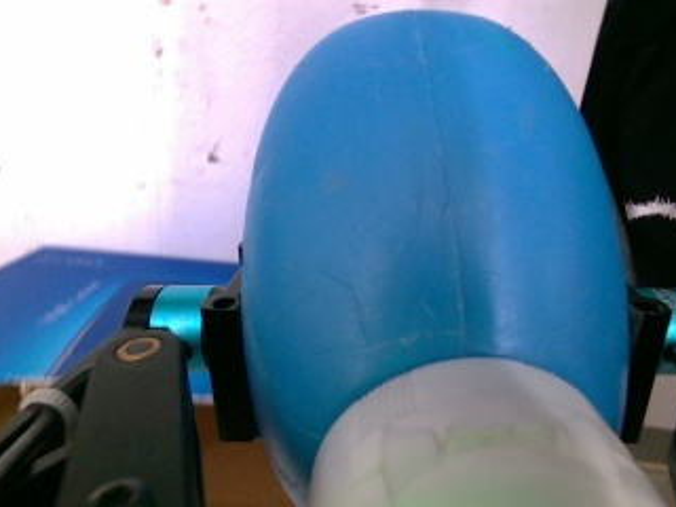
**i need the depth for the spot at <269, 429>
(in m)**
about 0.076 meters

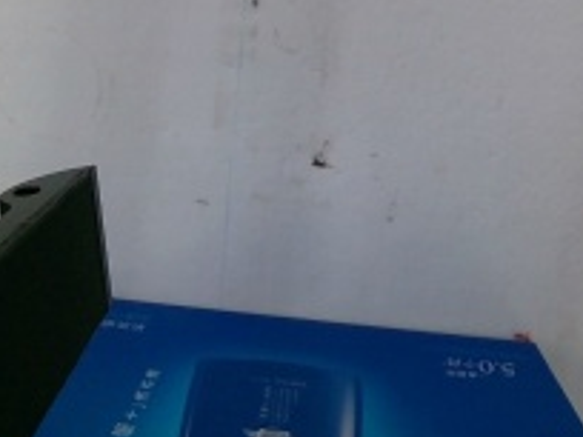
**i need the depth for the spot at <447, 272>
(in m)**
about 0.304 meters

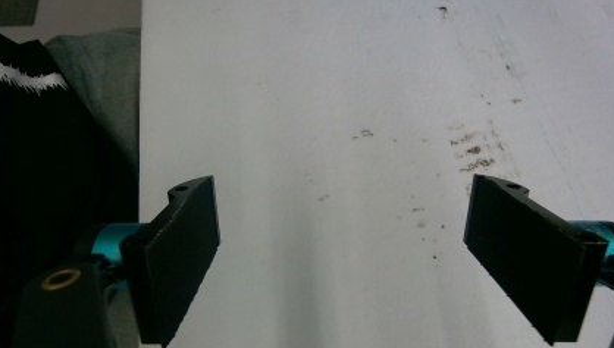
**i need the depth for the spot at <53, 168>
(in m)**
about 0.300 meters

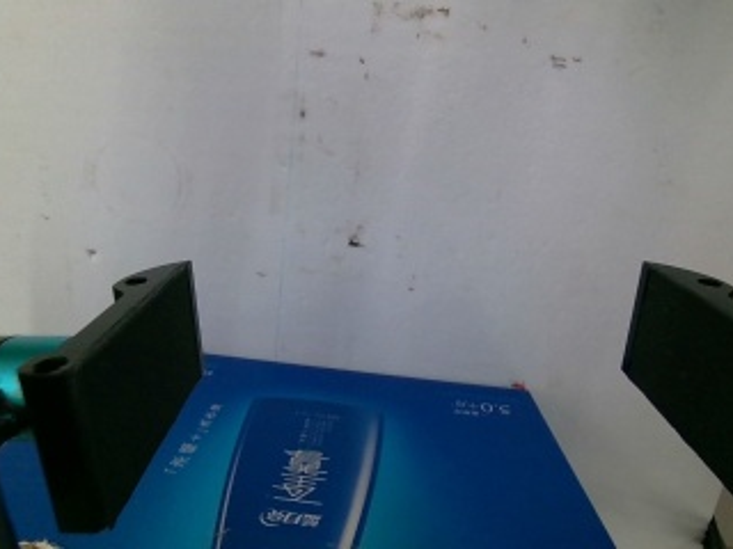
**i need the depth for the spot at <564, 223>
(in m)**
about 0.285 meters

